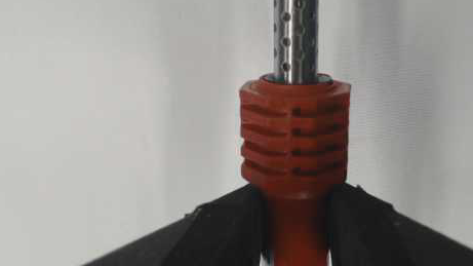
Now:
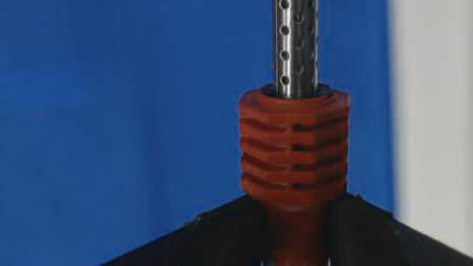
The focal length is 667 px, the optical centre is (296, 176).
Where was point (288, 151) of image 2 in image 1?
moved
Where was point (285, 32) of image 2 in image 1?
moved
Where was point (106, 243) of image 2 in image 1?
out of view
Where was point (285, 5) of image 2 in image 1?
moved
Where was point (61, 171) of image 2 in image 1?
out of view
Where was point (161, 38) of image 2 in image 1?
out of view
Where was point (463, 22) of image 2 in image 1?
[31, 126]
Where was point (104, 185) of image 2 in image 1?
out of view
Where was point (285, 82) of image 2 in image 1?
moved
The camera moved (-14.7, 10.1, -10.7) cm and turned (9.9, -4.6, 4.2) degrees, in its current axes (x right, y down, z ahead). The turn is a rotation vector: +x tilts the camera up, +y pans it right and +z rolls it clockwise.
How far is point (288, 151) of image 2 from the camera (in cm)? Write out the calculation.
In image 1: it moved, so can't triangulate
Depth ≈ 14.2 cm
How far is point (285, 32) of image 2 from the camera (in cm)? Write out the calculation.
In image 1: it moved, so can't triangulate
Depth ≈ 14.1 cm
